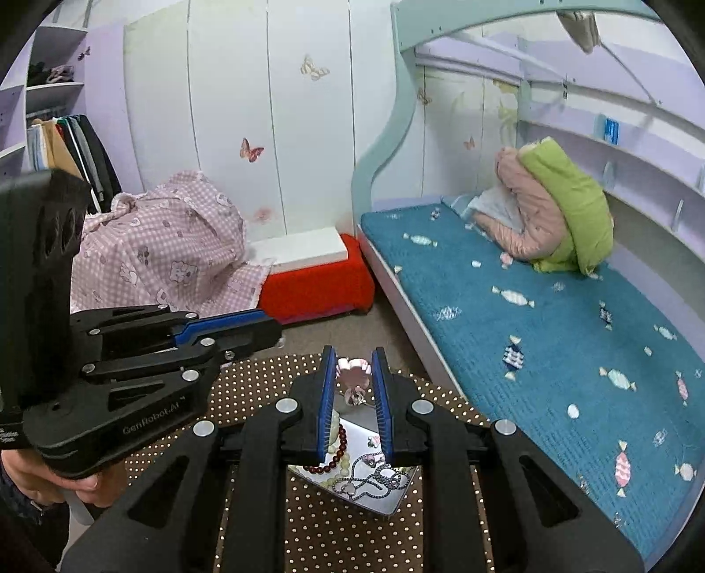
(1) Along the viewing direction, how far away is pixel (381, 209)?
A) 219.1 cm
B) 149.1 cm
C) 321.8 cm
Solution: B)
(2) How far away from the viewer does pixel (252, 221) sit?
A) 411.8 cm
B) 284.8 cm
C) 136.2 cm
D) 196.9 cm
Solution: C)
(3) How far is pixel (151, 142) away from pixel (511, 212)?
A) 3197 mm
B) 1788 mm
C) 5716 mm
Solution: B)
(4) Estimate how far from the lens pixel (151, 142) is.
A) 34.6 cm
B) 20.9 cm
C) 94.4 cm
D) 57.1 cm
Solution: C)
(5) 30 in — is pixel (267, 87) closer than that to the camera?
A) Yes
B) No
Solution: B)
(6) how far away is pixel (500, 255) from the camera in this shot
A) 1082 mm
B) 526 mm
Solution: A)
